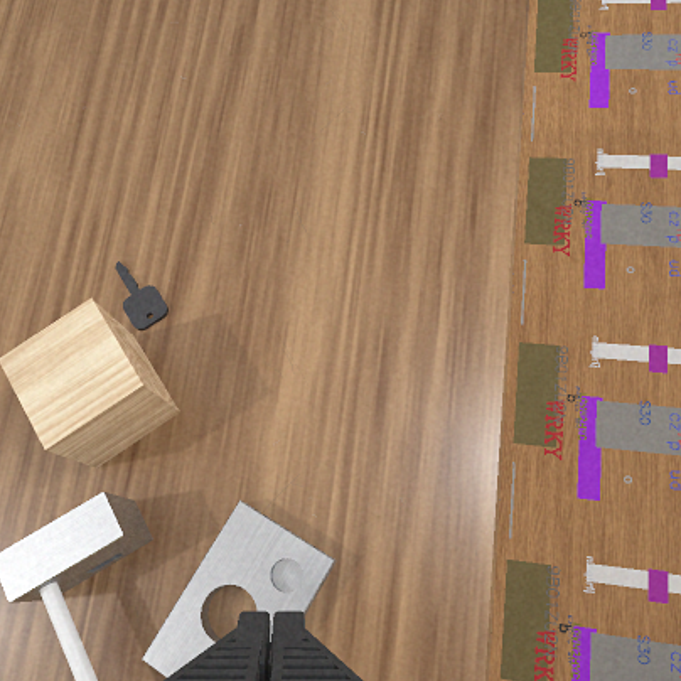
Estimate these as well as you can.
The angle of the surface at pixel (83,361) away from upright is 90°.
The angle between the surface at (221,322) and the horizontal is 0°.
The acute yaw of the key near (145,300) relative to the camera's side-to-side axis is 57°.
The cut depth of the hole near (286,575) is 6 mm.
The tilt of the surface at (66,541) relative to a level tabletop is 0°.
